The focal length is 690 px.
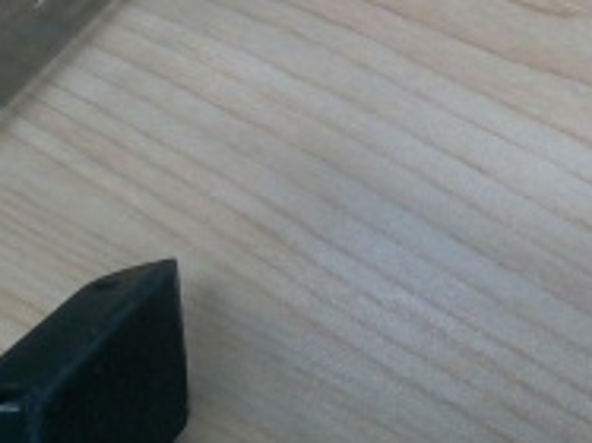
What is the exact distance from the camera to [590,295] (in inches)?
4.05

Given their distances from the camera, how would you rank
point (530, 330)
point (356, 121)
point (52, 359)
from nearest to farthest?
point (52, 359), point (530, 330), point (356, 121)

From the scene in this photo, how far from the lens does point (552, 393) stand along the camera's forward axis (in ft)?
0.314

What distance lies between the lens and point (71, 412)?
66mm

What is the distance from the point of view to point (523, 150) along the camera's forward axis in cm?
11.9

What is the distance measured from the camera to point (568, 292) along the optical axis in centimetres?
10.4

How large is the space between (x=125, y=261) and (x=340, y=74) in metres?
0.052

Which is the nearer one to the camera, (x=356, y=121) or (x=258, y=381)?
(x=258, y=381)

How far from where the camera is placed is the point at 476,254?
0.109 metres

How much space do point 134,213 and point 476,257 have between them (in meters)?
0.058

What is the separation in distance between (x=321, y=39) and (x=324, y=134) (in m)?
0.024

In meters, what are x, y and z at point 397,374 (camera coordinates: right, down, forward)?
(0.015, 0.023, 0.101)

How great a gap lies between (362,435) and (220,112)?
0.215ft

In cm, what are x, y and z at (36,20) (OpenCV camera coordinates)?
(-5.1, -4.0, 14.9)

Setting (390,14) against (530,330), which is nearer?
(530,330)

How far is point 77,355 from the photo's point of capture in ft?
0.225

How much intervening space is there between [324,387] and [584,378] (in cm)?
3.9

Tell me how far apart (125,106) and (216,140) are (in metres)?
0.020

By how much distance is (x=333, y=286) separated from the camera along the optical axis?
4.31 inches

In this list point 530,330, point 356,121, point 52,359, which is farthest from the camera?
point 356,121

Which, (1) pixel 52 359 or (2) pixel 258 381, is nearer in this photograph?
(1) pixel 52 359

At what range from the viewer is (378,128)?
0.411ft

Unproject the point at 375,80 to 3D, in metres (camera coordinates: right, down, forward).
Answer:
(0.015, -0.026, 0.131)
